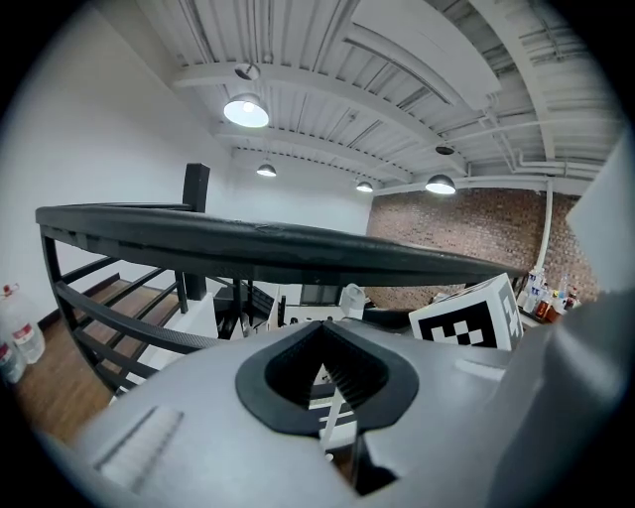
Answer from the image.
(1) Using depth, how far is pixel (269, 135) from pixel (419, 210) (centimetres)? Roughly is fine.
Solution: 445 cm
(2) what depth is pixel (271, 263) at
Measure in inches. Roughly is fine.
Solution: 7 in
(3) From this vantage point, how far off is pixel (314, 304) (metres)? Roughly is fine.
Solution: 6.75 m
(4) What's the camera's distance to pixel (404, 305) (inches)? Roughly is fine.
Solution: 157 in
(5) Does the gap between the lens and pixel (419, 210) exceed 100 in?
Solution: yes
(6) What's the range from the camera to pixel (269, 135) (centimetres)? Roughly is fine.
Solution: 290 cm
